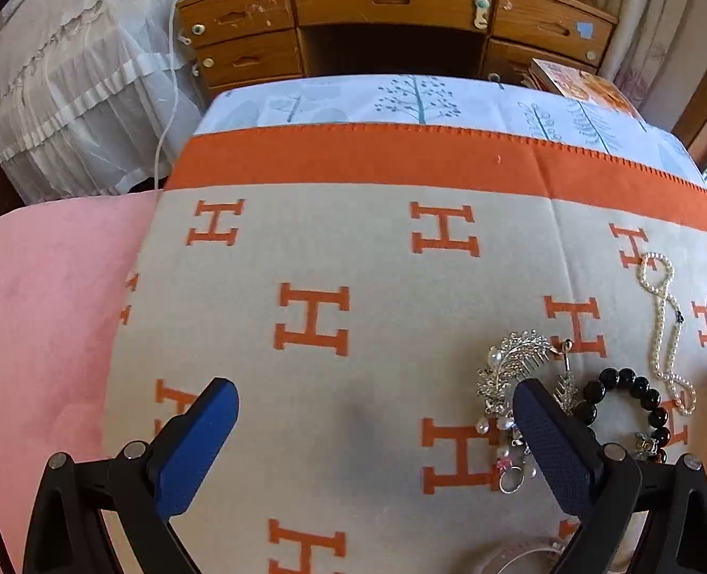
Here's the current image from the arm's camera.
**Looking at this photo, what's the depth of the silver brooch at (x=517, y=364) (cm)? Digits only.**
17.1

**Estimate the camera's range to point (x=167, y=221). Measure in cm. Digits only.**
24.4

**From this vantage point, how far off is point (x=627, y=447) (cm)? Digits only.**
13.6

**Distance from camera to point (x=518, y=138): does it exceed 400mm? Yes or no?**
no

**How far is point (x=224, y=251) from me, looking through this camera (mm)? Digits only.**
224

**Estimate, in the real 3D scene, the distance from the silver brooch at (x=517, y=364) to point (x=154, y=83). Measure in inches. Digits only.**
43.9

